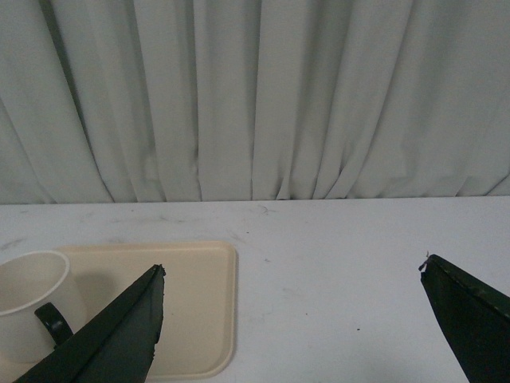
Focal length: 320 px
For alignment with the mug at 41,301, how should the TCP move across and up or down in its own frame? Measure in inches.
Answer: 8.7 inches left / 7.0 inches down
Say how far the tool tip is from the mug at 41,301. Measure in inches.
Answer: ~12.5 inches
